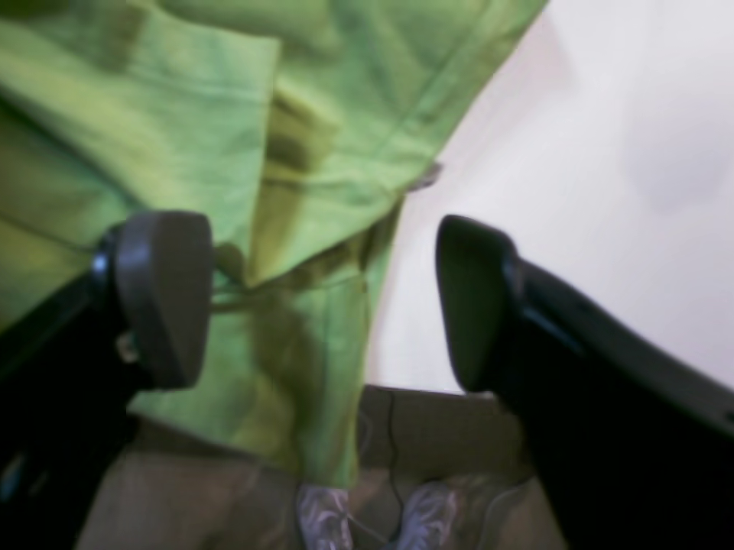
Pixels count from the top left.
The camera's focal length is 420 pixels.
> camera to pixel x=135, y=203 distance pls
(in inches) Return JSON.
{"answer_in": 4.6}
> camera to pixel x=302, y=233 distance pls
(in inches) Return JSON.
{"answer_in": 5.5}
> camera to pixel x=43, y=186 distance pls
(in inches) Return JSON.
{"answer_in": 4.9}
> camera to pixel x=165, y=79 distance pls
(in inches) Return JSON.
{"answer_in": 4.4}
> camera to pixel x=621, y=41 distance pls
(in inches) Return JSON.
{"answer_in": 7.1}
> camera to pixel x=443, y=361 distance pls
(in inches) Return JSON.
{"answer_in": 6.9}
